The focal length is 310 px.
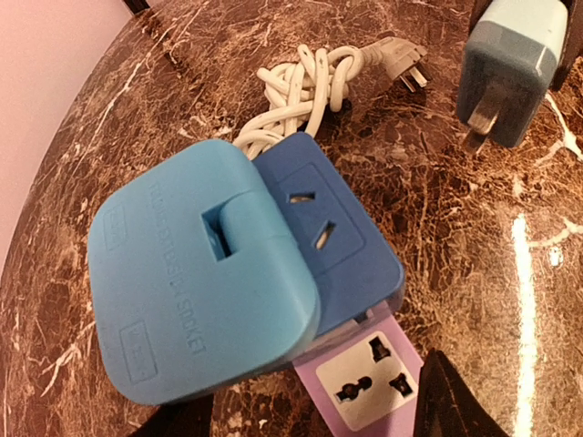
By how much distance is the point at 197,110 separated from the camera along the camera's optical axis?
0.268 meters

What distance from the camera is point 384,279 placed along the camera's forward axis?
73 millimetres

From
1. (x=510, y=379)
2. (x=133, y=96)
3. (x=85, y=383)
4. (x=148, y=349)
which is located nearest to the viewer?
(x=148, y=349)

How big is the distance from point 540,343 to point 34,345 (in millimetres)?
401

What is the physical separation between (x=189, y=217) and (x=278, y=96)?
0.460 ft

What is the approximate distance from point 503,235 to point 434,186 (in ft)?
0.169

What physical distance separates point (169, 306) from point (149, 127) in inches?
10.47

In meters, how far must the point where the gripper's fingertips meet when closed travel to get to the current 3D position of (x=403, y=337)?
0.055

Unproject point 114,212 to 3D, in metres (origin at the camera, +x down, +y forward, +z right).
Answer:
(-0.002, 0.084, -0.051)

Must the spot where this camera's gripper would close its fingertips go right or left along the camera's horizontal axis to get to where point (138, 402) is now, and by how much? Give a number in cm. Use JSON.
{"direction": "left", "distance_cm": 3.6}

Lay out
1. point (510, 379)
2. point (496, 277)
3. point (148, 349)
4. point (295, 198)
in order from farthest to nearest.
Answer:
1. point (496, 277)
2. point (510, 379)
3. point (295, 198)
4. point (148, 349)

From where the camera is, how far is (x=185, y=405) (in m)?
0.068

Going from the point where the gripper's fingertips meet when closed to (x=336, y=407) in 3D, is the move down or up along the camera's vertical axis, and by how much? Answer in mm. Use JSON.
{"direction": "down", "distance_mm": 25}

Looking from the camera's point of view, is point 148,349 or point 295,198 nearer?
point 148,349

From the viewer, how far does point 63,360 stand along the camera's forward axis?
8.03 inches

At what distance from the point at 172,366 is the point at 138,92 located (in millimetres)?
355

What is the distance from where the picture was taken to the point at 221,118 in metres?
0.252

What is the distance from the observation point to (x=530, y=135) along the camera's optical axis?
0.531ft

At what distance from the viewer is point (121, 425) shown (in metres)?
0.167

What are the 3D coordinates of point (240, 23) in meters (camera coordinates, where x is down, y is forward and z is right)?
(-0.236, 0.322, -0.053)

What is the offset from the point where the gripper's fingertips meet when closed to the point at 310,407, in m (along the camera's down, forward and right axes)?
(0.045, 0.052, 0.011)

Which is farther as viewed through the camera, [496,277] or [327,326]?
[496,277]

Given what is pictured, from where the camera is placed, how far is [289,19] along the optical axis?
0.293 meters

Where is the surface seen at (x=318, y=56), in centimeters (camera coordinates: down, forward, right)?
(-10.5, 18.3, 2.2)

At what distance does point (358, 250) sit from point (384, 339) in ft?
0.215

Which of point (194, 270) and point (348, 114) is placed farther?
point (348, 114)

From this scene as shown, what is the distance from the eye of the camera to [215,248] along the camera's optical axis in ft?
0.239
